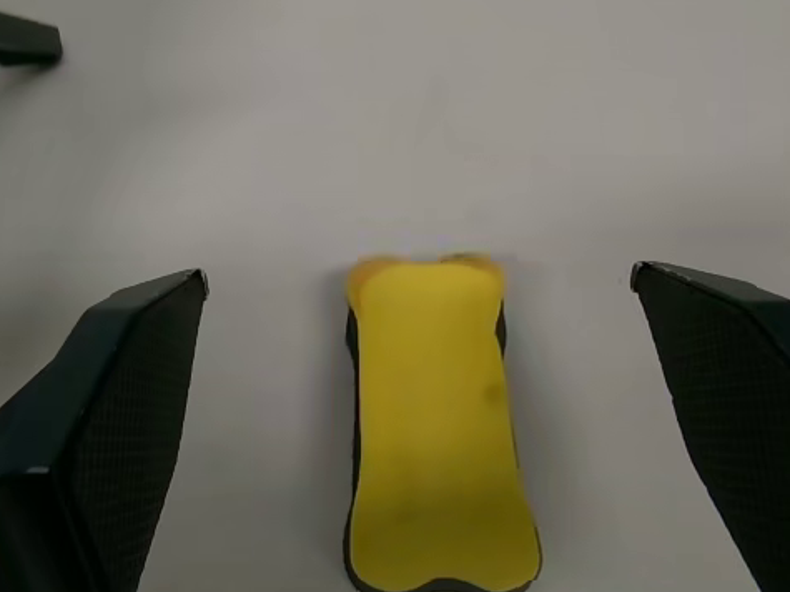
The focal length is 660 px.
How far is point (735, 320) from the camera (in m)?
0.077
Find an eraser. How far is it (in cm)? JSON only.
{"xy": [439, 421], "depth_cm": 13.4}
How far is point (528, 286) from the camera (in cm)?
16.5
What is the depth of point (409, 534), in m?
0.124
